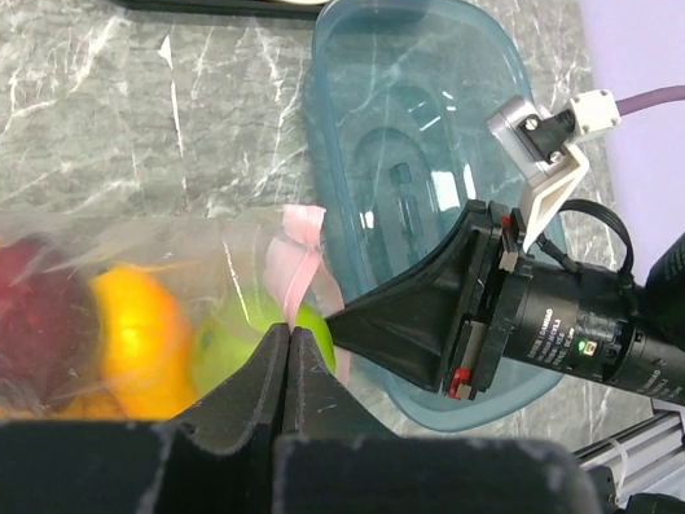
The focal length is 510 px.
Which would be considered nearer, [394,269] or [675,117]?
[394,269]

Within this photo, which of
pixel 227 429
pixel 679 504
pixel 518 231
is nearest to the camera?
pixel 227 429

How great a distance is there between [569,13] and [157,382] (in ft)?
2.44

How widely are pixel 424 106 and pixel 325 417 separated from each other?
0.50 meters

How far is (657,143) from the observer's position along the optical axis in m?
0.72

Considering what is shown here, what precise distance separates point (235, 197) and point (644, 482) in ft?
2.06

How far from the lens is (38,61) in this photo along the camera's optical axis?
33.9cm

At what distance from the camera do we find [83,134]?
34.8 centimetres

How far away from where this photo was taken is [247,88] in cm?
42.6

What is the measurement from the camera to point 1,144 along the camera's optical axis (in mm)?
319

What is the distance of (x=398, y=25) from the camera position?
1.506 ft

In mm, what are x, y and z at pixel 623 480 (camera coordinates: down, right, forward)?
(276, 345, 626)

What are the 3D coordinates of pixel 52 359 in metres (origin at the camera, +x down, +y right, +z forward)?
(0.052, -0.147, 0.245)

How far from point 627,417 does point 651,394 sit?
466 millimetres

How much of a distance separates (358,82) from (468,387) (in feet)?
1.08

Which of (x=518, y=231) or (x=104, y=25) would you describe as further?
(x=104, y=25)

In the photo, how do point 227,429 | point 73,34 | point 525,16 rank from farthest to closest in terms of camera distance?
point 525,16, point 73,34, point 227,429

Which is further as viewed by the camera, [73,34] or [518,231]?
[73,34]

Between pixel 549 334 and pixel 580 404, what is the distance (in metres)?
0.41

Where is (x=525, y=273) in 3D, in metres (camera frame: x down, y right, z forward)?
(0.008, 0.085, 0.241)

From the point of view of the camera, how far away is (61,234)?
31.1cm

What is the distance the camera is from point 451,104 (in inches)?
22.10

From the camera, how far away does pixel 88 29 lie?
1.187 ft
